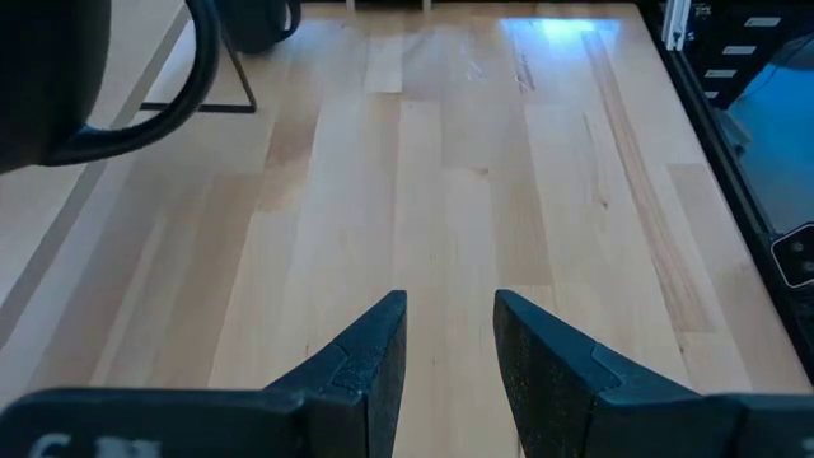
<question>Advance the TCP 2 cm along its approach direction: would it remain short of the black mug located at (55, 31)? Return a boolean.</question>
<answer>True</answer>
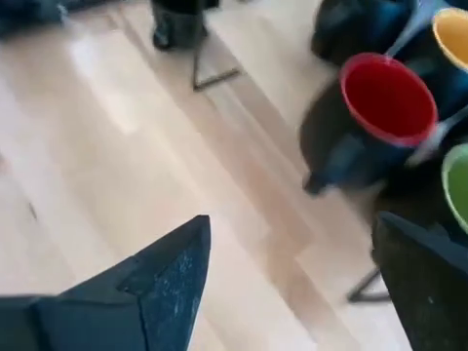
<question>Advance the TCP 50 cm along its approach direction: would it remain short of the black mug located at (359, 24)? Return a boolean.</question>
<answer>False</answer>
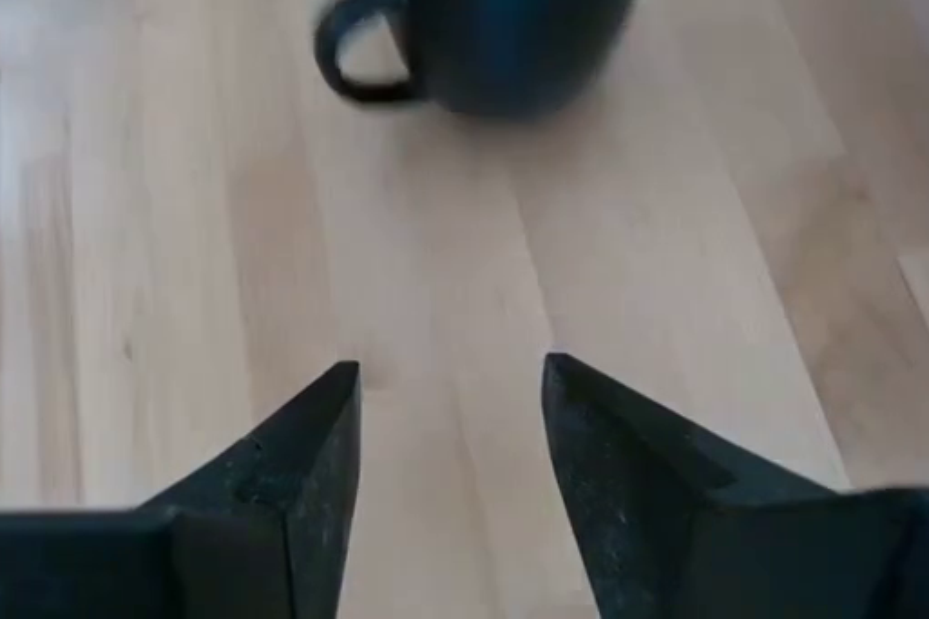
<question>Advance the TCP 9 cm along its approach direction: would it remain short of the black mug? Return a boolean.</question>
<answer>True</answer>
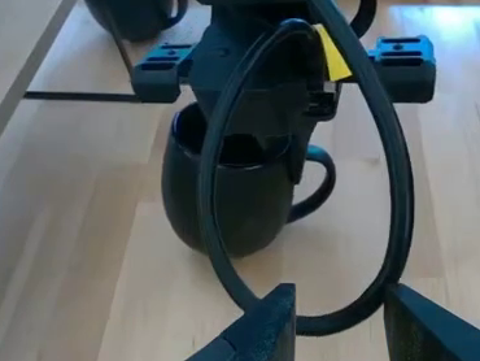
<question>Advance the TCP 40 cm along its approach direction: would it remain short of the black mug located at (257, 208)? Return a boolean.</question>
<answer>False</answer>
